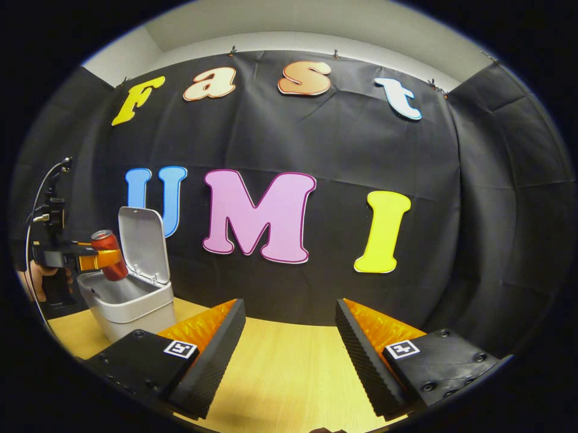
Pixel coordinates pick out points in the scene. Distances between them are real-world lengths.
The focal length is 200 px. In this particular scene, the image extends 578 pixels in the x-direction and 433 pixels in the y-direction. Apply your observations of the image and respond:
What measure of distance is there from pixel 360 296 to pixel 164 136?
3.176 feet

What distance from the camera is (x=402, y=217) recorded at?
53.1cm

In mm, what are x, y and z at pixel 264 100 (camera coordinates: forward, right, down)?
(539, -80, -449)

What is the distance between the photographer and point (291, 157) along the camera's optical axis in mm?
529

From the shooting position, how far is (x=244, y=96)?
0.542 metres

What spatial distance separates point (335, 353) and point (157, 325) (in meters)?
0.535

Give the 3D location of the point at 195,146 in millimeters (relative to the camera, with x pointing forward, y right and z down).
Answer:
(547, -306, -266)

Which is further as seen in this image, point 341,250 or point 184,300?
point 184,300

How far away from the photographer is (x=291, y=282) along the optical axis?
58.2cm

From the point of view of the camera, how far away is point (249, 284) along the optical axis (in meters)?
0.596

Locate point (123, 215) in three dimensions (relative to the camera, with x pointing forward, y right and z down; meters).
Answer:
(0.343, -0.407, -0.007)

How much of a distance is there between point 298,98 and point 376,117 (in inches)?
10.62

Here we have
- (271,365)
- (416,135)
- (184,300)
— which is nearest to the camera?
(271,365)

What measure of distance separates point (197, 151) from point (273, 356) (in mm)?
779

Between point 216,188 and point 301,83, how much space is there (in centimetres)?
51.9

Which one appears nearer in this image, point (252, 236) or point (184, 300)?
point (252, 236)

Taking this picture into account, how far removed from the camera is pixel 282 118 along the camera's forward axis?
53.4 centimetres

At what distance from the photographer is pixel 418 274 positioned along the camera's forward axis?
0.562m

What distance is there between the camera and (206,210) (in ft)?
1.831

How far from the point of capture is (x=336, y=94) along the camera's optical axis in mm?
530

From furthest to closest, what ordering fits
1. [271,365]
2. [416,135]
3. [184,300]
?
[184,300]
[416,135]
[271,365]

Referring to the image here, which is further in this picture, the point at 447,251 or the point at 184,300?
the point at 184,300

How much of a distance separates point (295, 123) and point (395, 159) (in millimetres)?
335
